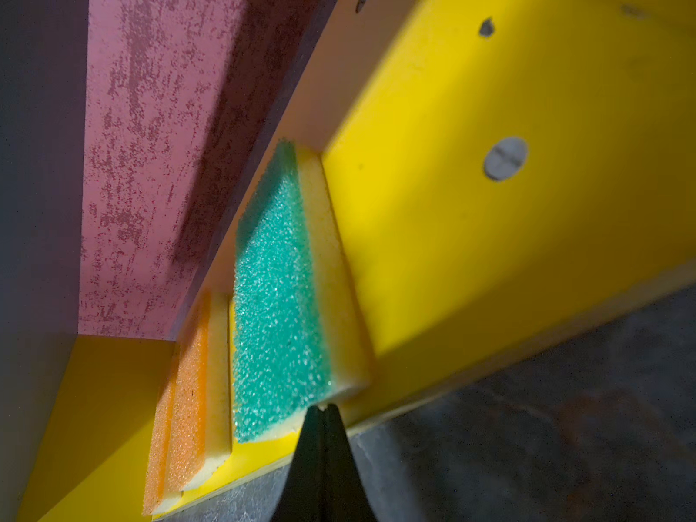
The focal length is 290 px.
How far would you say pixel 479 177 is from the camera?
0.257 feet

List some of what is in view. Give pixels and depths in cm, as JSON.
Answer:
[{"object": "green sponge", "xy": [276, 289], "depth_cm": 11.4}]

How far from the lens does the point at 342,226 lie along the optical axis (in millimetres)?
122

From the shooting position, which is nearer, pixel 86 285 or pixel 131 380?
pixel 131 380

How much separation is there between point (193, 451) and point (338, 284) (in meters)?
0.14

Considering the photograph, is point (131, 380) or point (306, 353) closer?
point (306, 353)

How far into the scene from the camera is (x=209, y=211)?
411mm

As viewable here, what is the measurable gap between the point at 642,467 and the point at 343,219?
9.8 cm

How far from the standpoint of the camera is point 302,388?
0.292ft

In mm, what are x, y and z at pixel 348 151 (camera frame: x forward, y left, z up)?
(131, 1, 46)

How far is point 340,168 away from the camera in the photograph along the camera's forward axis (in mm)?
133

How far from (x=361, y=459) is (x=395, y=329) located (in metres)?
0.05

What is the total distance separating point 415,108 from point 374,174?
25 millimetres

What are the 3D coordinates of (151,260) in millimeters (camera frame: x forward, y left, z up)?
(461, 331, 1)

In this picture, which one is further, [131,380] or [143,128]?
[131,380]

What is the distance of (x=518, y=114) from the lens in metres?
0.07

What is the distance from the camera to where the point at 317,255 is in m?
0.11

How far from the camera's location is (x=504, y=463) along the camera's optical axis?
0.07m
